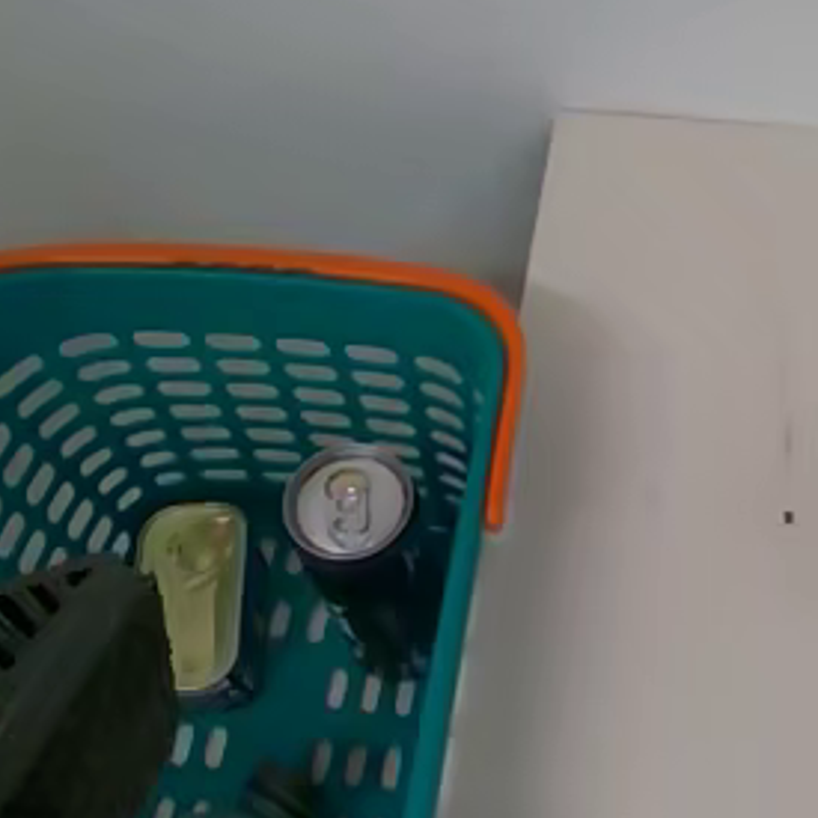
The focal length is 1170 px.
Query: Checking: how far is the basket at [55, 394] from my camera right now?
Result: ~55cm
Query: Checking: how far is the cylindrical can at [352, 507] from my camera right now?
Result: ~48cm
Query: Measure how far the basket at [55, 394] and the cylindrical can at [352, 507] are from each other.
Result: ~18cm
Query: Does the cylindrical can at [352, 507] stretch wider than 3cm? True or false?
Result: true
